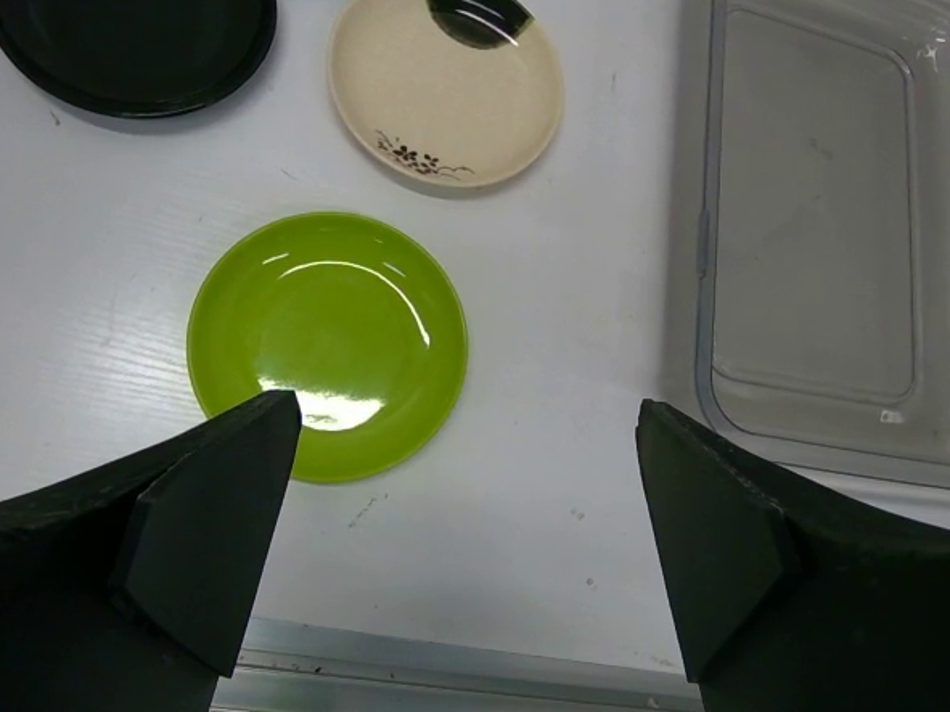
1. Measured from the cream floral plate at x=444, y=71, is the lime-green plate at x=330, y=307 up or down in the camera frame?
Down
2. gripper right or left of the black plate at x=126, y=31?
Right
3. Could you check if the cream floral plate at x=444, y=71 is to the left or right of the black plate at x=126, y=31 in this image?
Right
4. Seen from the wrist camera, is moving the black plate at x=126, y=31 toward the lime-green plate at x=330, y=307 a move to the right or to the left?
Right
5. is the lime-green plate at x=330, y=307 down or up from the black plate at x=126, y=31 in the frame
Down
